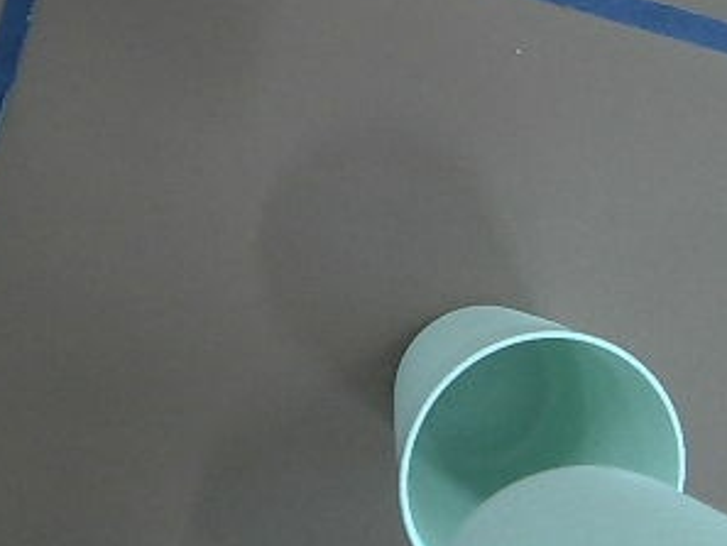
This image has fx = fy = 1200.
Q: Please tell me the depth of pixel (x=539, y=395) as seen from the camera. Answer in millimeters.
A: around 379 millimeters
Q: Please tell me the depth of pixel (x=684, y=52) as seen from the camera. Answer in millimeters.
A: around 372 millimeters
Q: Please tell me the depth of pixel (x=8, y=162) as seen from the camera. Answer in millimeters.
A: around 370 millimeters
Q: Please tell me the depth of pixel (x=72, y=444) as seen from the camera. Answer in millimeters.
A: around 383 millimeters
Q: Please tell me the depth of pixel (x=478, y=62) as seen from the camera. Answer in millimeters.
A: around 369 millimeters
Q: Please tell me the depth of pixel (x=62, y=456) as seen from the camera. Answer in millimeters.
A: around 384 millimeters
